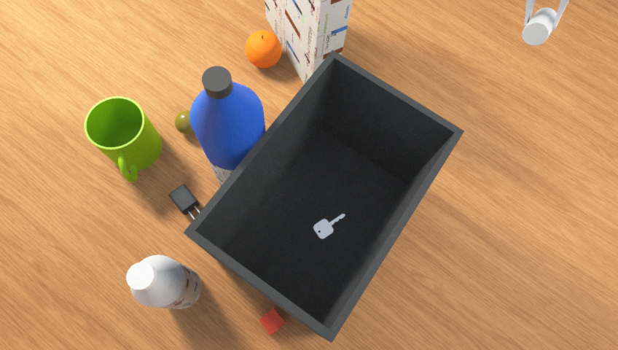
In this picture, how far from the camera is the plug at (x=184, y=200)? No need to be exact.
Approx. 67cm.

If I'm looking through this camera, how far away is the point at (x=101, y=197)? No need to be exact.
Approx. 69cm.

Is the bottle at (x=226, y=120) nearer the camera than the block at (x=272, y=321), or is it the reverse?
The bottle.

